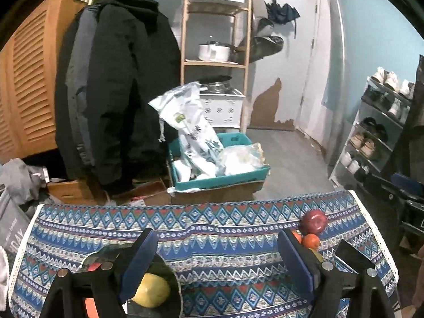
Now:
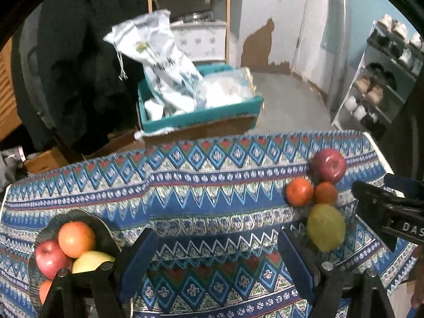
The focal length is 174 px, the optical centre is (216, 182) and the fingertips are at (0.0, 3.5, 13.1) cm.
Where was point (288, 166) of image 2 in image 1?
[284, 223]
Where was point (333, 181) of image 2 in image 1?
[317, 233]
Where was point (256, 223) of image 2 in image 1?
[261, 261]
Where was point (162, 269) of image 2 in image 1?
[201, 287]
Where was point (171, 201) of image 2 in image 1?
[206, 245]
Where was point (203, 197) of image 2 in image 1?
[227, 243]
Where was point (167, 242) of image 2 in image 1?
[205, 270]
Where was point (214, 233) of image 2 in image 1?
[234, 266]
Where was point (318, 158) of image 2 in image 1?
[307, 216]
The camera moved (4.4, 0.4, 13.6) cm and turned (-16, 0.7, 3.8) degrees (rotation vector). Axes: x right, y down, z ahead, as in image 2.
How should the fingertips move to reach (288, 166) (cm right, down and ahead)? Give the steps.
In image 1: (284, 223)
Lens distortion: small
Corrected for the turn = (284, 223) rotated by (16, -0.7, -3.8) degrees = (281, 169)
Disparity in x = 281 - 288 = -7 px, too small to triangulate
Depth ≈ 30.7 cm
Right of the camera ≈ 13.5 cm
Down from the camera ≈ -3.0 cm
Offset = (right, down, depth) - fingertips = (13.5, -3.0, 30.7) - (0.0, 3.5, 13.1) = (13.5, -6.5, 17.6) cm
If I closed now, would that point be between the fingertips? no
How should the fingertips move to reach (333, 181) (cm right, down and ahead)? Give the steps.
In image 1: (317, 233)
Lens distortion: large, but it has little effect on this depth
Corrected for the turn = (317, 233) rotated by (16, -0.7, -3.8) degrees = (312, 177)
Disparity in x = 312 - 333 = -21 px
Pixels from centre = 312 - 216 = 96 px
Depth = (focal length * move right - pixels from centre * move ahead) / disparity = (174 * 4.4 - 96 * 13.6) / (-21) = (765.6 - 1305.6) / (-21) = -540 / (-21) = 25.7 cm
Right of the camera ≈ 20.8 cm
Down from the camera ≈ -0.2 cm
Offset = (right, down, depth) - fingertips = (20.8, -0.2, 25.7) - (0.0, 3.5, 13.1) = (20.8, -3.7, 12.6) cm
If I closed now, would that point be between the fingertips? no
